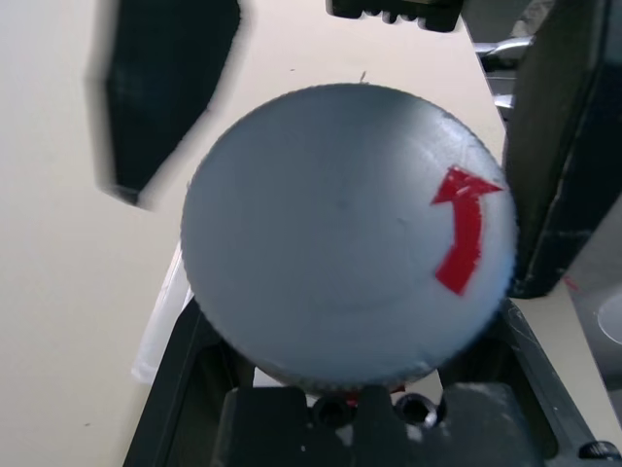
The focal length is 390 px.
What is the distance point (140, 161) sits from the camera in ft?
0.29

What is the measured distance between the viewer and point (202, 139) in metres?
0.38

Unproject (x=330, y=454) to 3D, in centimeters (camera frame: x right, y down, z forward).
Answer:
(0.3, 3.2, 5.5)

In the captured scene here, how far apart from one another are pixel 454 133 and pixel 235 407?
0.06 metres

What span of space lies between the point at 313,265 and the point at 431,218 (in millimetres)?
22

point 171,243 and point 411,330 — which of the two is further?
point 171,243

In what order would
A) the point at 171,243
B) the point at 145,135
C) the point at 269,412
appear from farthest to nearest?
the point at 171,243, the point at 145,135, the point at 269,412

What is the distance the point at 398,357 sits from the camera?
6.2 centimetres

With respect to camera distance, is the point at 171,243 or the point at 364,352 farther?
the point at 171,243

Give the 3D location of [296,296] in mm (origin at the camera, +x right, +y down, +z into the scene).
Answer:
(-3, 10, 66)

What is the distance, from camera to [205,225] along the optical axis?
0.07 meters

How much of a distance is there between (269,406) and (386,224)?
36mm

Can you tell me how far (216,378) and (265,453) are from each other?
3.3cm

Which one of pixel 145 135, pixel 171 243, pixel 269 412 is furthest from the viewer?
pixel 171 243

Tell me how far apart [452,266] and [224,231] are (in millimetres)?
41

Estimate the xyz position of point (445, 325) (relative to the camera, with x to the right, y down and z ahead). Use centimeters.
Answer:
(2.2, 1.5, 6.4)

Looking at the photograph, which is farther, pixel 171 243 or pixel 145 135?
pixel 171 243

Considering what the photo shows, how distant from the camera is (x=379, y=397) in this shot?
61mm

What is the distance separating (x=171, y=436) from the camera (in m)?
0.07

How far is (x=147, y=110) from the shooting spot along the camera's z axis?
3.30 inches

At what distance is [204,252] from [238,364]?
0.105ft

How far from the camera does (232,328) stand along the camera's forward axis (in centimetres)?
6.7

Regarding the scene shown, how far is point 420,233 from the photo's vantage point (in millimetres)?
66
